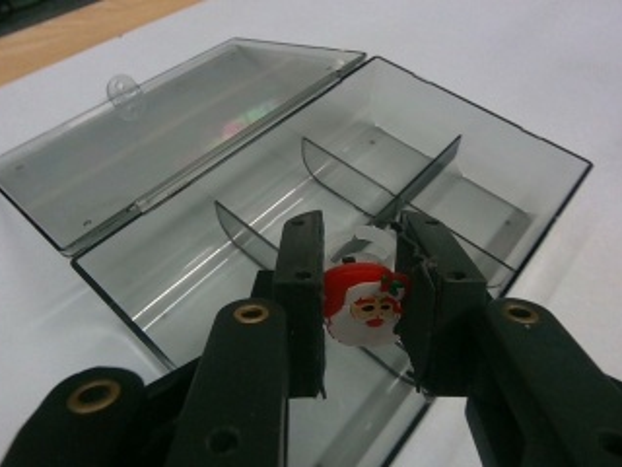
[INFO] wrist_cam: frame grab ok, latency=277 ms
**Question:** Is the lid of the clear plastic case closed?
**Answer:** No, the lid is open.

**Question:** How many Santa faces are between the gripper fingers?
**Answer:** There is one Santa face between the fingers.

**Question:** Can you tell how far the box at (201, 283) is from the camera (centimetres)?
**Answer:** 19.4

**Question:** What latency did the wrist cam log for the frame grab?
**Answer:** The logged latency was 277 ms.

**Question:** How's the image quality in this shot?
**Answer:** It's a bit soft and low-resolution, but the main objects are easy to make out.

